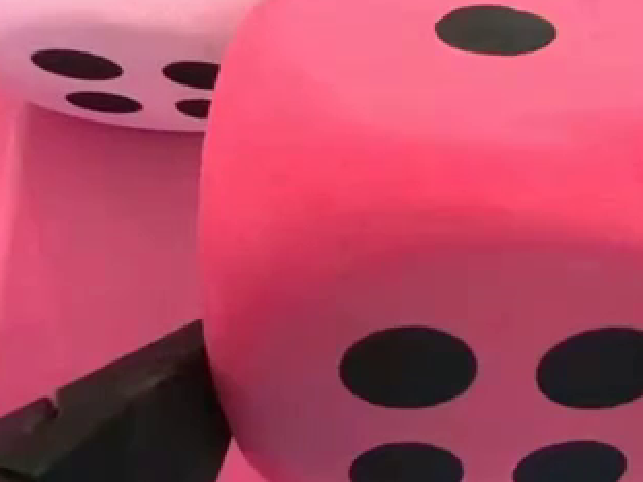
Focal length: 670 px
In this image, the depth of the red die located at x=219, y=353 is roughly 0.087 m.
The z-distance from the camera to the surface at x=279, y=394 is 0.086 m.
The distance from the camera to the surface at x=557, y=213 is 0.071 m.
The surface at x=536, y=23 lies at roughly 0.084 m from the camera.
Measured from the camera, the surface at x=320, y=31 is 0.086 m away.
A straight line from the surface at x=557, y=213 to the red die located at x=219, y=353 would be 0.045 m long.
